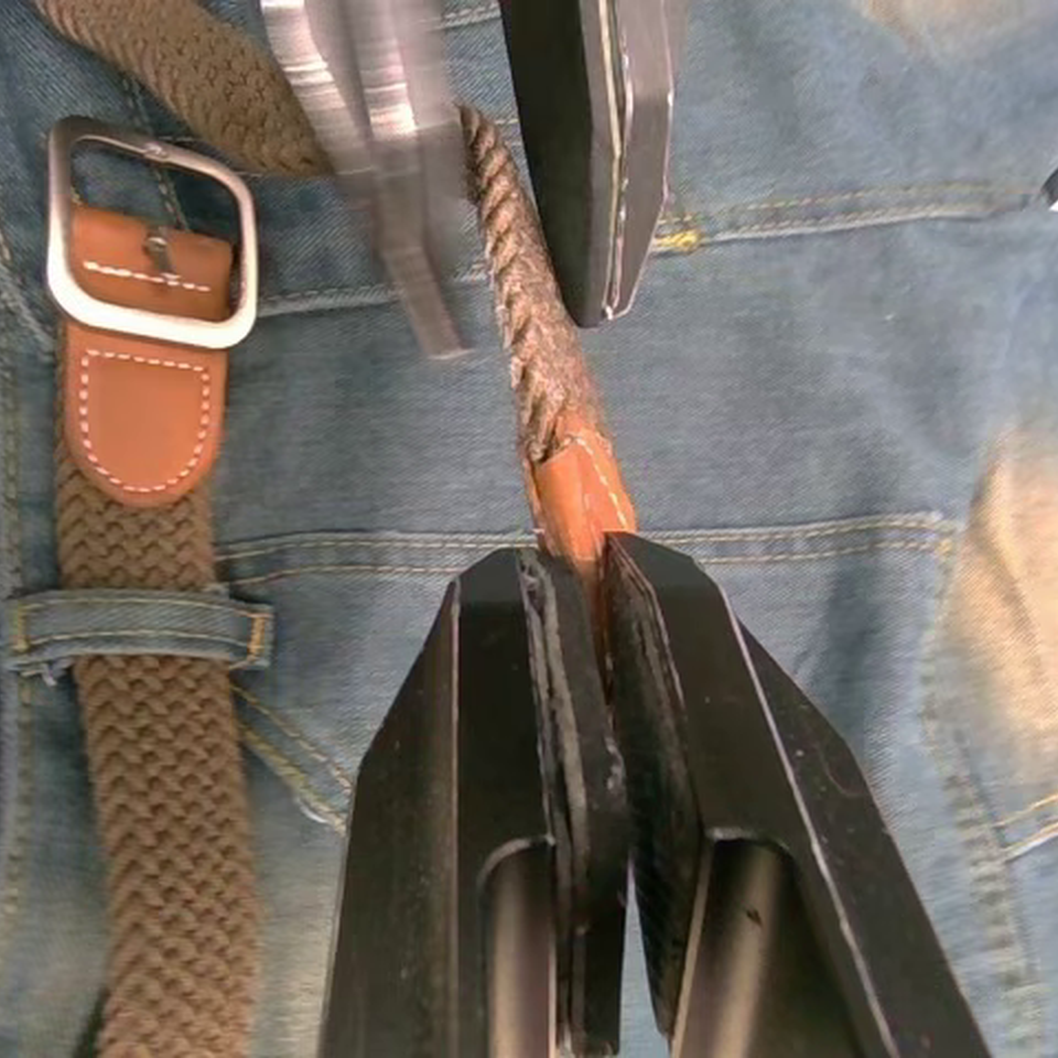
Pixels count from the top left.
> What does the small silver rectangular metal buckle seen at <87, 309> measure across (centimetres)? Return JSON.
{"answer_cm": 4.0}
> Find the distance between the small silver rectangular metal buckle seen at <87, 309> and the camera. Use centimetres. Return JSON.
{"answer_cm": 16.0}
